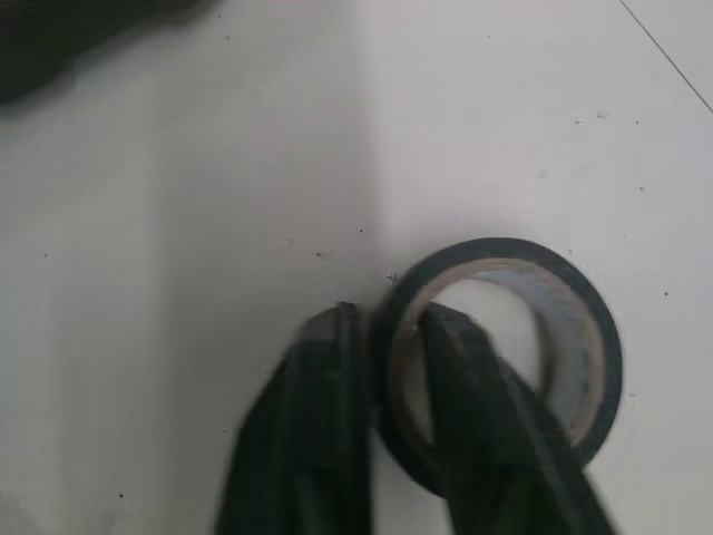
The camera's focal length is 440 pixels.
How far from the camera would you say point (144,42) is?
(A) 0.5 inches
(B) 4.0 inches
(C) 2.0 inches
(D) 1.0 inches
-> (B)
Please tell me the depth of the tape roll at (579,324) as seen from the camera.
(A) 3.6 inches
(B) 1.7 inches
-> (A)
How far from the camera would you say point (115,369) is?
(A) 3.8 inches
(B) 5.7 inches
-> (A)
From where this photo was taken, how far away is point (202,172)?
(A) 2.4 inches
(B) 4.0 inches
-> (B)
